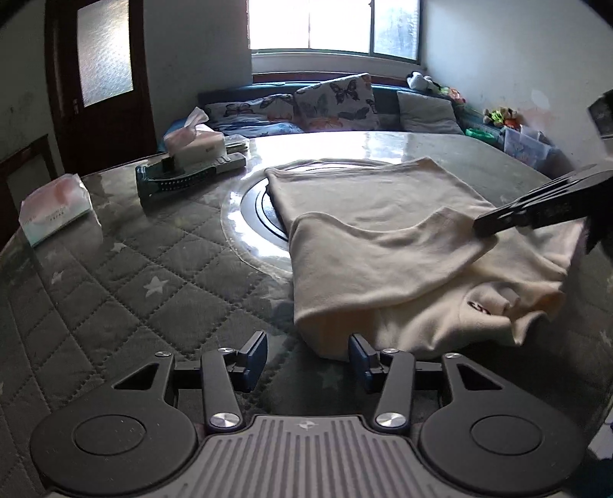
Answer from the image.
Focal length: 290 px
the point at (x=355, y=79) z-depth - 1.785 metres
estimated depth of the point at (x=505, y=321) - 0.144 metres
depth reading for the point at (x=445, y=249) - 0.225 metres
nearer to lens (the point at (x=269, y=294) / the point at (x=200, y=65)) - The point at (x=269, y=294)
